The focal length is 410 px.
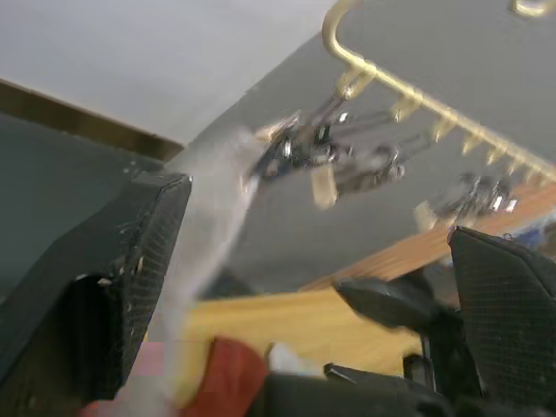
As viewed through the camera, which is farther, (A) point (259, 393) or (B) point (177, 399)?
(B) point (177, 399)

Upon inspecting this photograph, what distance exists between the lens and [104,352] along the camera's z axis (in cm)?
6.6

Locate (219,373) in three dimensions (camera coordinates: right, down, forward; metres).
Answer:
(-0.047, 0.132, 0.334)

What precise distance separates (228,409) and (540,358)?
29.8cm

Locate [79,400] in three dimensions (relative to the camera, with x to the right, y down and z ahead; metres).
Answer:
(-0.030, 0.029, 0.065)

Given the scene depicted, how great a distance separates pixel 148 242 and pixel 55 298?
0.71 inches

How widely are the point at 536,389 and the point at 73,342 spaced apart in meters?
0.072

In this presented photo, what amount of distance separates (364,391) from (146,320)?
4.5 centimetres

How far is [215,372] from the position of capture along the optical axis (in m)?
0.333

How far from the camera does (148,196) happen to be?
0.077m

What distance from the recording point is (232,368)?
1.120 feet

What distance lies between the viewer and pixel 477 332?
84mm

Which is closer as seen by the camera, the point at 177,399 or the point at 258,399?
the point at 258,399

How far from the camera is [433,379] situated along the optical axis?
0.606 ft

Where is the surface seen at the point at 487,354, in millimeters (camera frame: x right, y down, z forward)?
(41, 28, 79)

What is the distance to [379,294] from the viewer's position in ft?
0.618

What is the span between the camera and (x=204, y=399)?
1.032ft

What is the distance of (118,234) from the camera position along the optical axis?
0.065 meters

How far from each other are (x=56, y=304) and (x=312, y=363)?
14.55 inches
